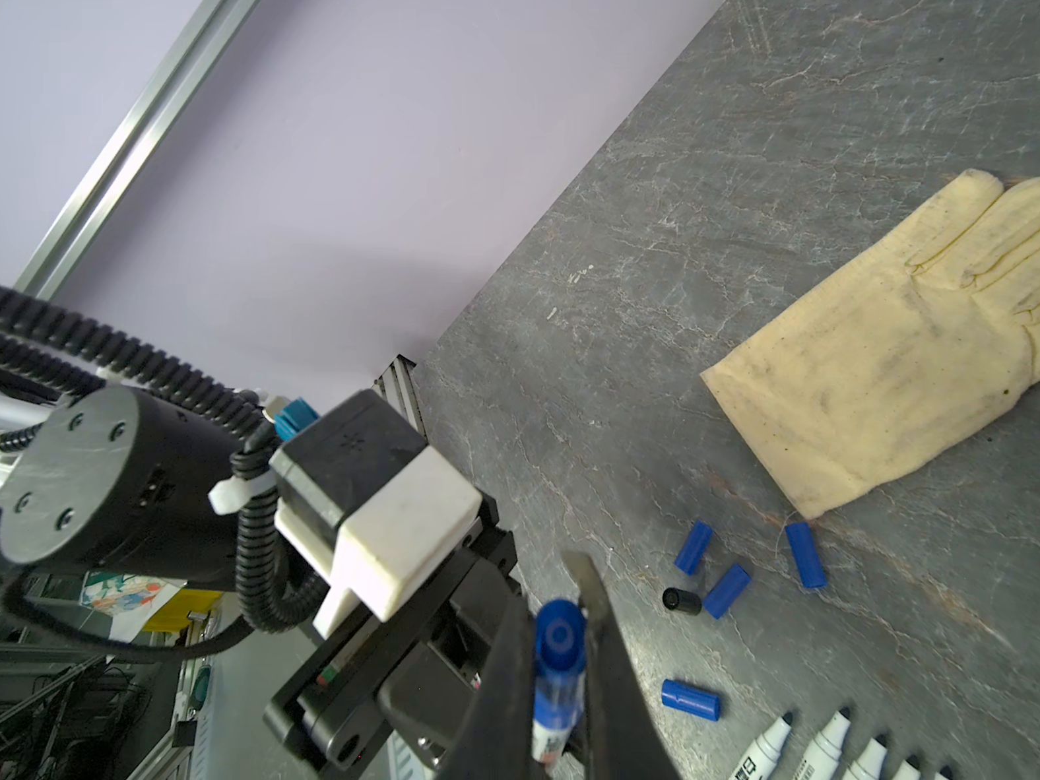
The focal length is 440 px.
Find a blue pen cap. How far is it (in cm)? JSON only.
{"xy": [698, 539], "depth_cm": 31.2}
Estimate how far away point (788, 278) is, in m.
0.37
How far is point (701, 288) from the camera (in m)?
0.41
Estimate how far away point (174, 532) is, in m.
0.15
